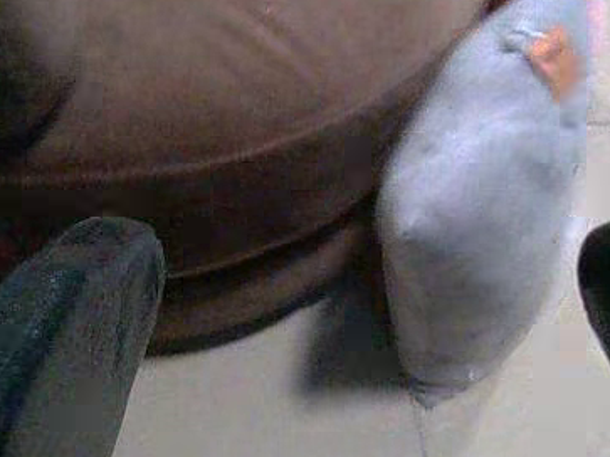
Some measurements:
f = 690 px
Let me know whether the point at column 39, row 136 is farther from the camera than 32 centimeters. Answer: yes
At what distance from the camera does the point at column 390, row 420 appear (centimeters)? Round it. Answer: 74 centimeters
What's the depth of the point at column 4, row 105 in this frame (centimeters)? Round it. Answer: 44 centimeters
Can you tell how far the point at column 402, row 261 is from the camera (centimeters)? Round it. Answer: 47 centimeters
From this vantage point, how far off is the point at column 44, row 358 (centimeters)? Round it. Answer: 7 centimeters
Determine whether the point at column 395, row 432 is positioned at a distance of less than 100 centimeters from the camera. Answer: yes
